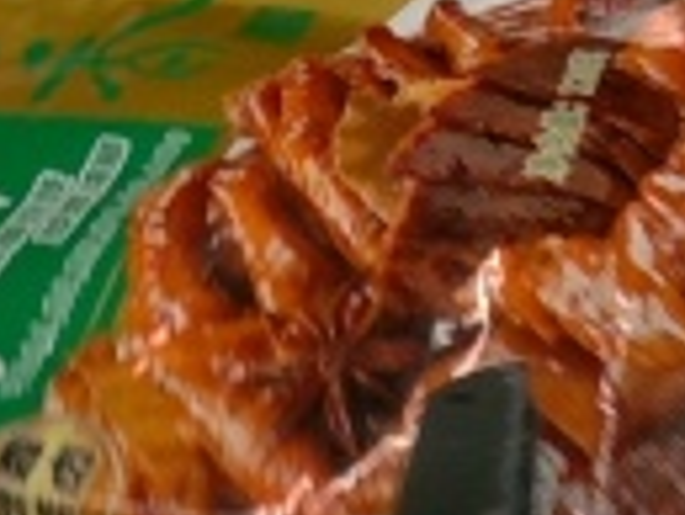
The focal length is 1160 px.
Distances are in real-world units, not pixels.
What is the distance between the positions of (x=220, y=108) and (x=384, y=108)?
0.03m

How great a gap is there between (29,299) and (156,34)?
7.5 centimetres

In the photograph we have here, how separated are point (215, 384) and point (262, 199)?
39mm

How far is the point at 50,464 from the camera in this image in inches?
7.00

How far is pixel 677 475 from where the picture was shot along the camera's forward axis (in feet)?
0.52

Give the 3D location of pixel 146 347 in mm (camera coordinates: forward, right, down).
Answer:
(189, -30, 15)

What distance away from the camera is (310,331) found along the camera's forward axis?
0.603ft

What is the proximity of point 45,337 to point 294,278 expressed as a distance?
1.58 inches

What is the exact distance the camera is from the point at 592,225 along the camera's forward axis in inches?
7.48

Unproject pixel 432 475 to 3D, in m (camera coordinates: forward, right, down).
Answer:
(0.087, 0.007, 0.017)

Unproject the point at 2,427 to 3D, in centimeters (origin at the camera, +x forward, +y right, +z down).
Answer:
(18.4, -5.0, 2.6)

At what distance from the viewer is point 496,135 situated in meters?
0.21

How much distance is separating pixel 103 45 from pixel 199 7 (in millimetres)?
21

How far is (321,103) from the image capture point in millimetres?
222

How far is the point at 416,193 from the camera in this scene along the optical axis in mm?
199

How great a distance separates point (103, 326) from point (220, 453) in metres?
0.03

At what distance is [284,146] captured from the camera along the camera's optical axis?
8.46 inches

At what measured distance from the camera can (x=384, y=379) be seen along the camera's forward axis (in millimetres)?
174
